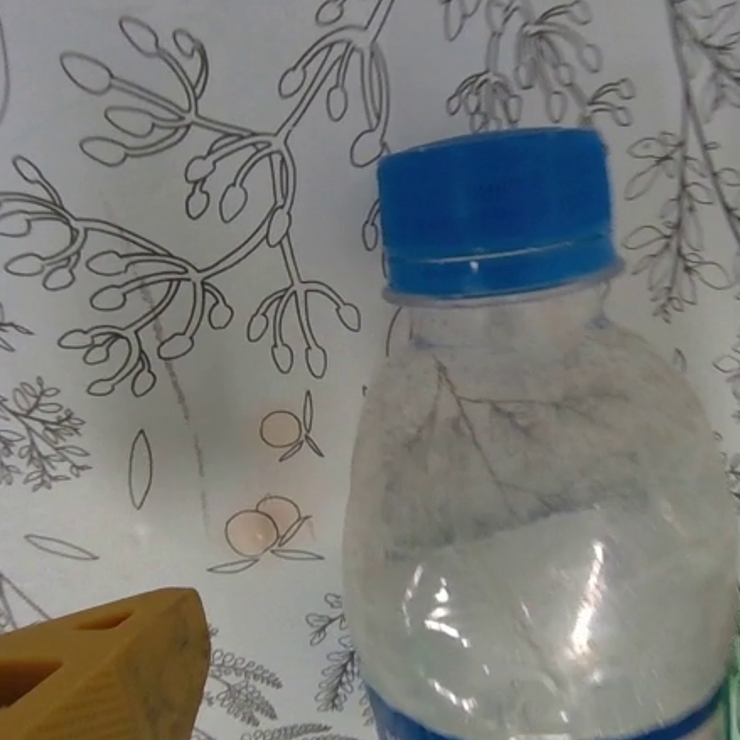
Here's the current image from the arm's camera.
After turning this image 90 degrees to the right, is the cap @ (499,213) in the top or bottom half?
Bottom
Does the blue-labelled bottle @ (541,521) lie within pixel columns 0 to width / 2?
No
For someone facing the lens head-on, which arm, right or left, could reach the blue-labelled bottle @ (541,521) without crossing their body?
Left
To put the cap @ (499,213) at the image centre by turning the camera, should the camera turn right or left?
Right
